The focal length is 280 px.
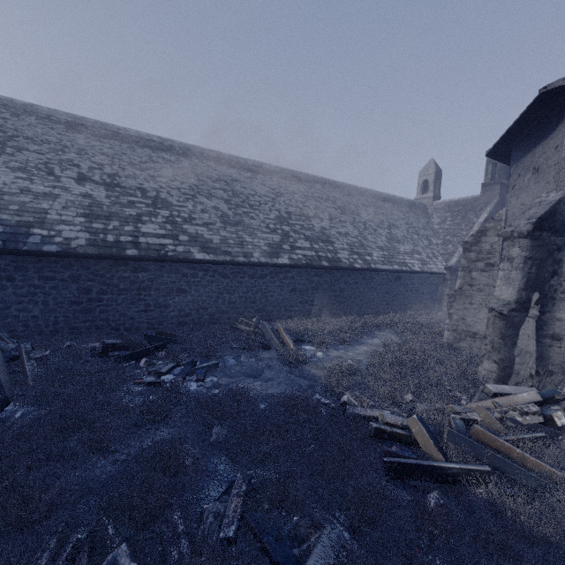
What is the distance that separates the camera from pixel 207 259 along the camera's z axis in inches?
404

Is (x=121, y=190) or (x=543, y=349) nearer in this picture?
(x=543, y=349)

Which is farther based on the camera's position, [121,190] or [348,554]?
[121,190]

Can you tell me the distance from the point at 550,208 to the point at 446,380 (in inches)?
181

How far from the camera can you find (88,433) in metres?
4.12

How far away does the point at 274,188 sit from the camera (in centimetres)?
1662

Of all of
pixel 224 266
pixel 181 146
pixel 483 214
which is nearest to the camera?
pixel 224 266

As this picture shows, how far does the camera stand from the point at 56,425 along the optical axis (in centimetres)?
429

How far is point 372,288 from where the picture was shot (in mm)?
14977

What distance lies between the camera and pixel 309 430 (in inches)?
181

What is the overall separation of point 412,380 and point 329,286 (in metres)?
7.07

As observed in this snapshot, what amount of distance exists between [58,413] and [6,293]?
556cm

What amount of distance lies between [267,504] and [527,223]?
25.2 ft

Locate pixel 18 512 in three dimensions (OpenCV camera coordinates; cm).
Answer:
(-267, 232, 285)

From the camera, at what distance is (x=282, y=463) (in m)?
3.94

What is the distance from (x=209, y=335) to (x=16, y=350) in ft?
15.7

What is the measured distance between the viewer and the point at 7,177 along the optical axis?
359 inches

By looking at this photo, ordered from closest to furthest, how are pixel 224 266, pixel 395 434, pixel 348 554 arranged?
1. pixel 348 554
2. pixel 395 434
3. pixel 224 266

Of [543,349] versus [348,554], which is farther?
[543,349]

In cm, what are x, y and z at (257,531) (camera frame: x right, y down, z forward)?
(-26, 262, 297)

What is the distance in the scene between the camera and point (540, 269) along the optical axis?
647 cm

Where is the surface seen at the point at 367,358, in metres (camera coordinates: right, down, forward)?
(2.52, 2.26, 8.36)

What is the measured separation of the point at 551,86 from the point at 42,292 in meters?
13.9
